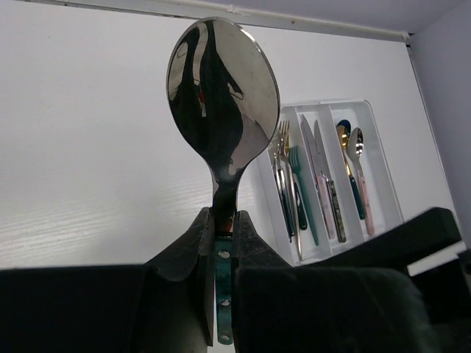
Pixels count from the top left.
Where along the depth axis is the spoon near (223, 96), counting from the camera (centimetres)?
It's roughly 10.3 centimetres from the lens.
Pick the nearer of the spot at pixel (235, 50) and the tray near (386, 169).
The spot at pixel (235, 50), it seems.
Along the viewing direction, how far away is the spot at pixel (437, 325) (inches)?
It's 6.3 inches away.
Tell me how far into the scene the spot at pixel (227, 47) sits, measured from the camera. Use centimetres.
9.8 centimetres from the camera.
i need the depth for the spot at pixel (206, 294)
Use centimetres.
It's 8.4 centimetres away.
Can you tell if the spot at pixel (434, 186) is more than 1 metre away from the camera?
No
